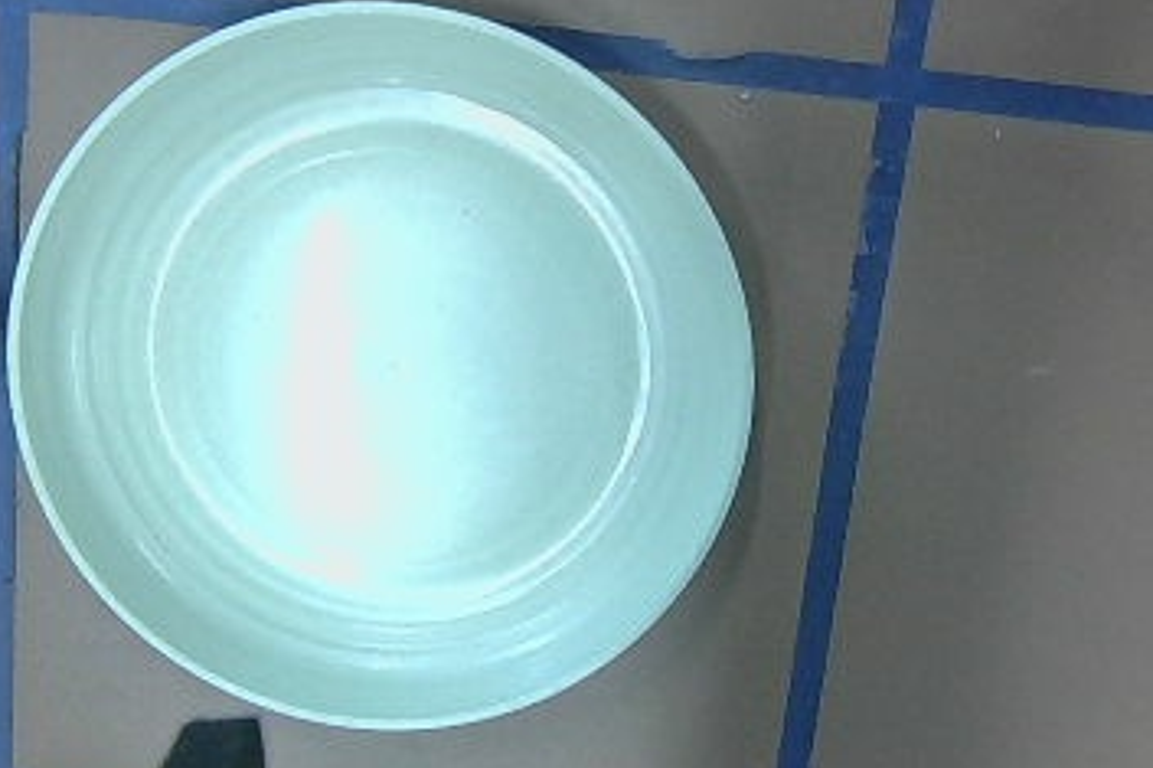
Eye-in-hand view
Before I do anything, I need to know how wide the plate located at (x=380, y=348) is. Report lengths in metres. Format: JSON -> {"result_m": 0.197}
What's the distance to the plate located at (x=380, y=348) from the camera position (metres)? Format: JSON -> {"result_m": 0.421}
